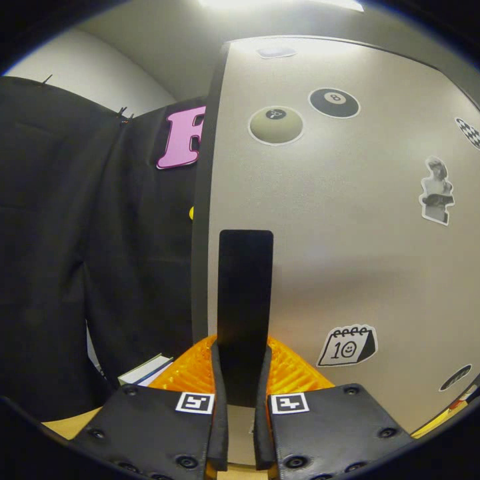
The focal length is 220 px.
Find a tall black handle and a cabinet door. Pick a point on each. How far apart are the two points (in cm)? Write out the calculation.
Tall black handle: at (245, 307), depth ≈ 11.8 cm
Cabinet door: at (379, 267), depth ≈ 12.9 cm
Difference in the image plane ≈ 9.4 cm
Depth difference = 12.9 - 11.8 = 1.1 cm
Total distance = sqrt(difference in the image plane^2 + depth difference^2) = sqrt(9.4^2 + 1.1^2) = 9.5 cm
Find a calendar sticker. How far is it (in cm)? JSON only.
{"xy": [347, 345], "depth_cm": 13.3}
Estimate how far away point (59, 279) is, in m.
0.598
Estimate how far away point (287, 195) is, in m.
0.144
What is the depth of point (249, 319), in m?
0.118
